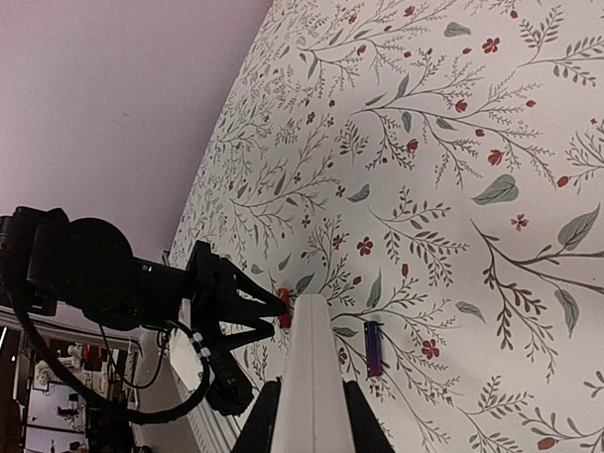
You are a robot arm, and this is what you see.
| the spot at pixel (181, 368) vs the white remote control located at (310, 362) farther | The spot at pixel (181, 368). |
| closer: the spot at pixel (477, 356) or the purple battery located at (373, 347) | The spot at pixel (477, 356). |
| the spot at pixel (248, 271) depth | 17.2 inches. |
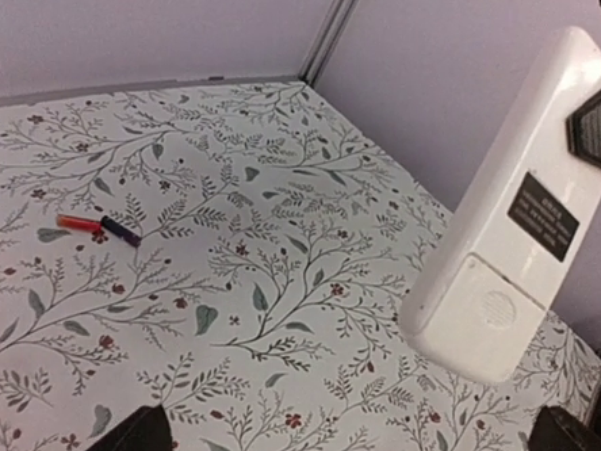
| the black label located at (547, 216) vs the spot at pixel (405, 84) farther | The spot at pixel (405, 84). |
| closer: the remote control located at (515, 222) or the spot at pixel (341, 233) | The remote control located at (515, 222). |
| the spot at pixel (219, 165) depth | 21.6 inches. |
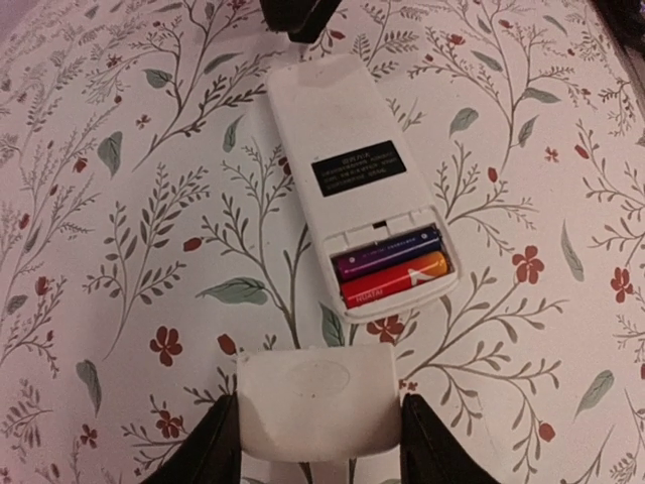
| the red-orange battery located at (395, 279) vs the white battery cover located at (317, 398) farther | The red-orange battery. |
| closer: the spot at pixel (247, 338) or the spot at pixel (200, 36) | The spot at pixel (247, 338). |
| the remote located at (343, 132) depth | 5.8 inches. |
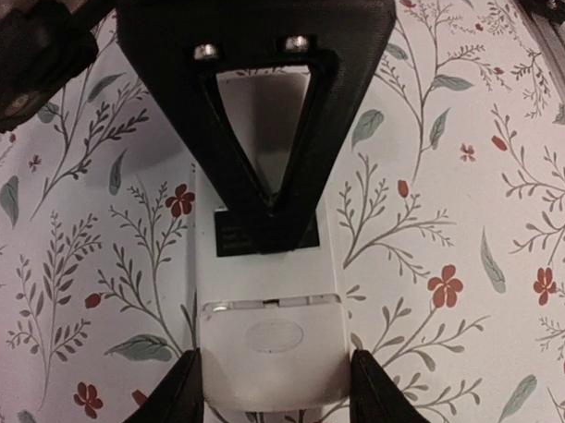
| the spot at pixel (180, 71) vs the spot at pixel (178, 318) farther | The spot at pixel (178, 318). |
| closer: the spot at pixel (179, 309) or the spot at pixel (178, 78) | The spot at pixel (178, 78). |
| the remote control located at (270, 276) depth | 4.2 inches. |
